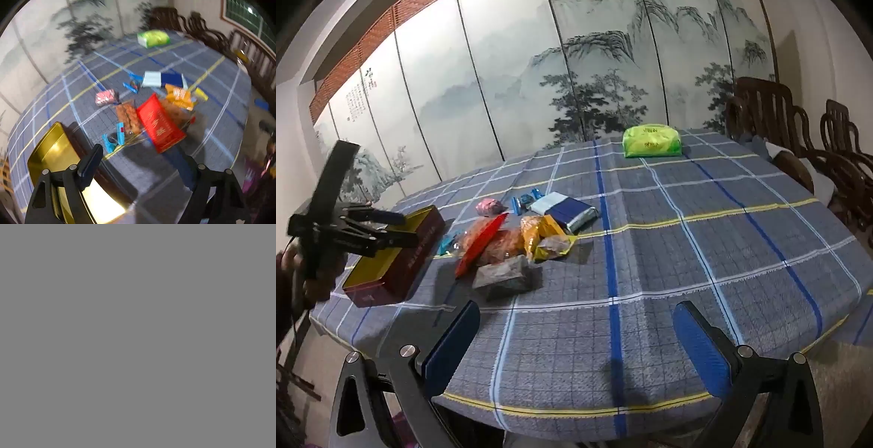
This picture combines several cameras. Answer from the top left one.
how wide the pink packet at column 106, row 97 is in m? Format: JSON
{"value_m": 0.034}

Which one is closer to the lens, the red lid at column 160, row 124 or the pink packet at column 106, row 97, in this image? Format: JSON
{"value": "red lid"}

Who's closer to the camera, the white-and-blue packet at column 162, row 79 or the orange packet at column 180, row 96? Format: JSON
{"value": "orange packet"}

